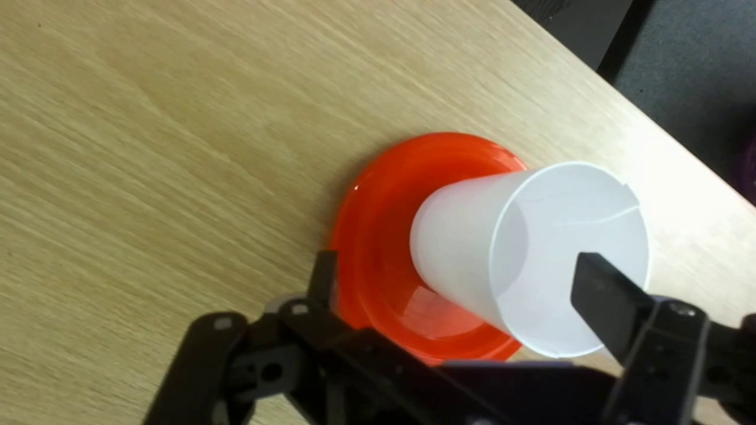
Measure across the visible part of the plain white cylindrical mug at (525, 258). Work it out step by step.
True span: about 6.7 cm
Endpoints: (488, 321), (583, 163)
Apparent span = sqrt((583 - 488)^2 + (321 - 163)^2) = 184 px
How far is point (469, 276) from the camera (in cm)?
16.3
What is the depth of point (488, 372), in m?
0.094
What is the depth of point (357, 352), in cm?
9.0
